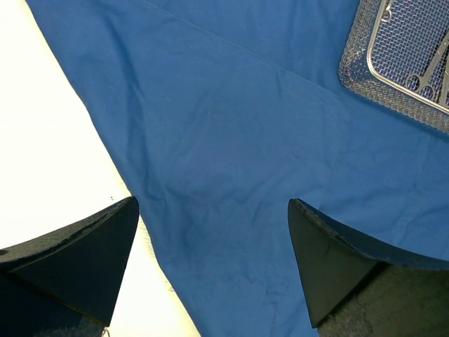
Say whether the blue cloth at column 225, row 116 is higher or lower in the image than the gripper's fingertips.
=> In the image, the blue cloth at column 225, row 116 appears higher than the gripper's fingertips.
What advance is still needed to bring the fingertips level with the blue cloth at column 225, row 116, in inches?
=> Estimated 7.4 in.
